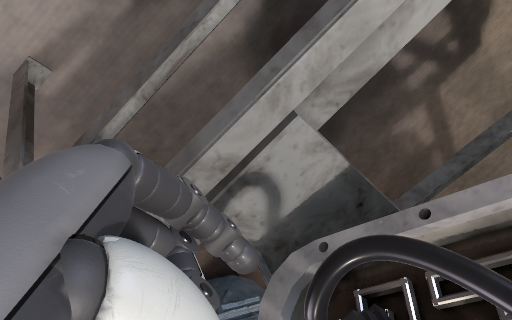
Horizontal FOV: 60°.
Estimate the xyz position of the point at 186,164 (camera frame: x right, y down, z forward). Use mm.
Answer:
(-36, 2, 230)

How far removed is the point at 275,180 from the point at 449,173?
15.44 inches

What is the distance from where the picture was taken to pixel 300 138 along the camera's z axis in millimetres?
241

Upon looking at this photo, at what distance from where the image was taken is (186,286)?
3.22 inches

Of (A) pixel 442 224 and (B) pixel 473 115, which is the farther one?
(B) pixel 473 115

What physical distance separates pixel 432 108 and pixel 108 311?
971 millimetres

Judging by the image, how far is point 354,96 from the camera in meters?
0.843

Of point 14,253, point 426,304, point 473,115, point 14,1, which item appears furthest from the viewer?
point 473,115

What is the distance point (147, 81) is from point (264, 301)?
7.44 inches

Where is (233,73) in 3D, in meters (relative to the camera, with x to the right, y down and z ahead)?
(-0.037, -0.141, 0.719)

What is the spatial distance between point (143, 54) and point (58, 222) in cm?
60.9

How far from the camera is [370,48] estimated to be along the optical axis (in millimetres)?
237

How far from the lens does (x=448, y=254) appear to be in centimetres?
14.0

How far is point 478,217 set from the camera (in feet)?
0.659

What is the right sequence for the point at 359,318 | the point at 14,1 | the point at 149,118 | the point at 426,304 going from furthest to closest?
the point at 149,118, the point at 14,1, the point at 426,304, the point at 359,318

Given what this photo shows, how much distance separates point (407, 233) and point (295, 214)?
0.080 metres

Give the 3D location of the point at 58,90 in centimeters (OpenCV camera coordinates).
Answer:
(-28.2, -9.9, 63.0)

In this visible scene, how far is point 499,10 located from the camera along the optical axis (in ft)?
2.808

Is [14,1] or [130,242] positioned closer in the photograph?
[130,242]

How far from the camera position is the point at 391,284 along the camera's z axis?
21.6 cm

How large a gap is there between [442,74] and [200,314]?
0.926 m

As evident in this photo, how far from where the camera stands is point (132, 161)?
0.118 meters
